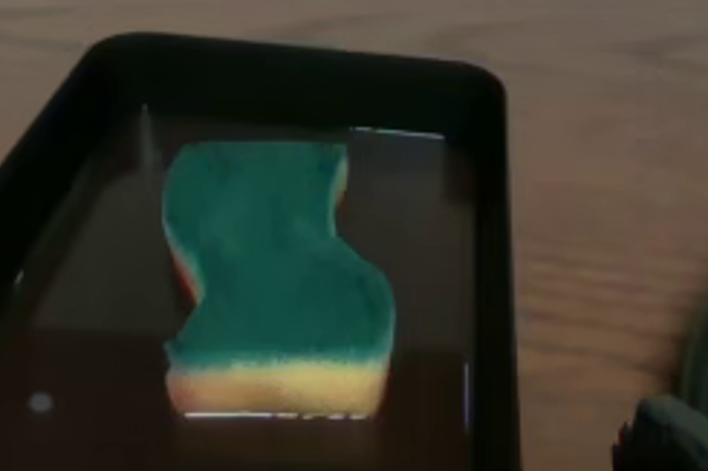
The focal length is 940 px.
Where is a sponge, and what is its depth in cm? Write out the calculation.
Pixel: (284, 345)
Opposite edges: (183, 278), (385, 278)
Size in the image = 385 - 183 = 202 px
True size: about 6.8 cm
Depth = focal length * true size / size in the image = 940 * 6.8 / 202 = 31.6 cm
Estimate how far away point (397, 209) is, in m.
0.389
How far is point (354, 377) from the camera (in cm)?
28.4
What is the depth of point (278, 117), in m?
0.442
